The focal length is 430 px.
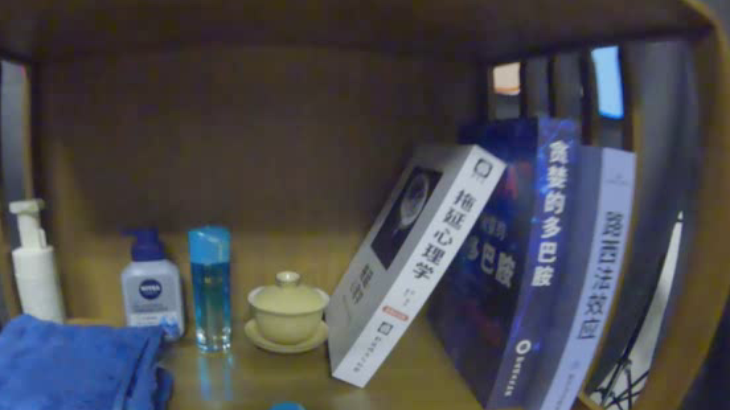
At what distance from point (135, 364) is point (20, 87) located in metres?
0.37

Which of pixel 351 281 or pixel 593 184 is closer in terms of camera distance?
pixel 593 184

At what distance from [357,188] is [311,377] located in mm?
247

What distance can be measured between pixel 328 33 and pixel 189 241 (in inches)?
10.82

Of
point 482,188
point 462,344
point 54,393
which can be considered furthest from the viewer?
point 462,344

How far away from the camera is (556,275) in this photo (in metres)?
0.30

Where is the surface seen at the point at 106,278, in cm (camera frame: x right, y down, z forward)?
(-29.7, 8.9, 43.0)

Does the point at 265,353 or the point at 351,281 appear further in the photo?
the point at 351,281

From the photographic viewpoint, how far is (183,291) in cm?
43.6

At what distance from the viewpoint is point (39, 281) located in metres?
0.32

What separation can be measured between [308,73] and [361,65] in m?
0.06

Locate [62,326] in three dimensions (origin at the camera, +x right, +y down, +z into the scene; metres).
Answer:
(-0.259, 0.112, 0.294)

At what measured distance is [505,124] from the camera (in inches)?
13.29

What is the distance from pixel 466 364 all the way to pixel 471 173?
0.650ft

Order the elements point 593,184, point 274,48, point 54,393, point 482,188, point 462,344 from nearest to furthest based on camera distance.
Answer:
1. point 54,393
2. point 593,184
3. point 482,188
4. point 462,344
5. point 274,48

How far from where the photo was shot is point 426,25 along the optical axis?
0.38 m

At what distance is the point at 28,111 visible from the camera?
358mm

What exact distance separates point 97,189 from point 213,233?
16.9cm

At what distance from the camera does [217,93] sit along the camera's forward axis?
1.454 ft

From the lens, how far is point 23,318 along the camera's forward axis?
29.1 centimetres

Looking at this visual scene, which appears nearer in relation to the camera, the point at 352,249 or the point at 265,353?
the point at 265,353

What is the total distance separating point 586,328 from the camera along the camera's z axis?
0.930 ft

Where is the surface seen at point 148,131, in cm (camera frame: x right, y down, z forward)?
(-22.8, -10.1, 42.7)
